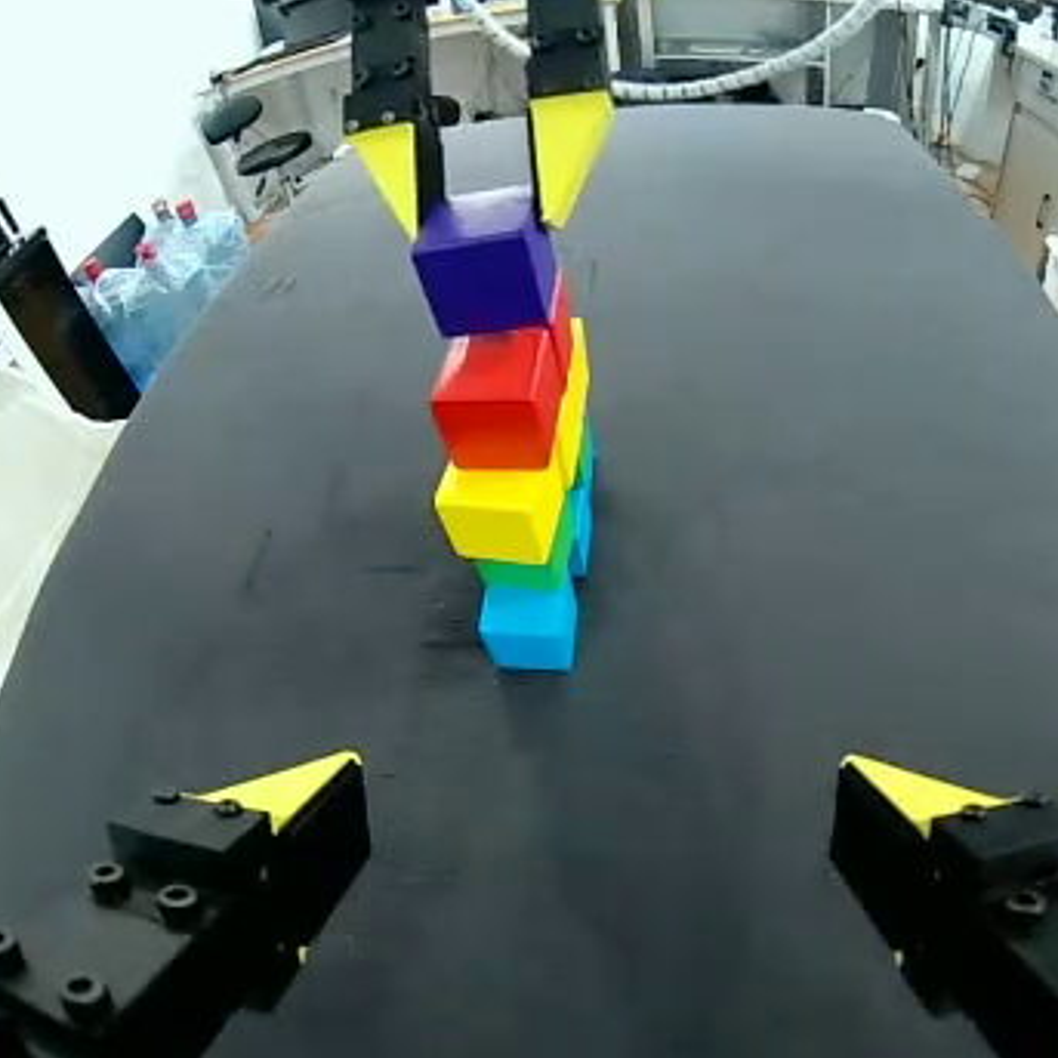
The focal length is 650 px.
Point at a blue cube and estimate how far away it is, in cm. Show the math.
Pixel: (522, 621)
Endpoints: (479, 627), (575, 627)
Size in the image = 575 - 479 = 96 px
Actual size ≈ 3.5 cm
Depth = focal length * actual size / size in the image = 650 * 3.5 / 96 = 23.7 cm
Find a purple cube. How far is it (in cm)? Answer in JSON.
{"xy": [482, 251], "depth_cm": 15.2}
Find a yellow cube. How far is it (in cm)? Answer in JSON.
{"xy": [501, 513], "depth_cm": 18.8}
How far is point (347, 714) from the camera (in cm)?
24.5
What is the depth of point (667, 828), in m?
0.208
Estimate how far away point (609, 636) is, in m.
0.257
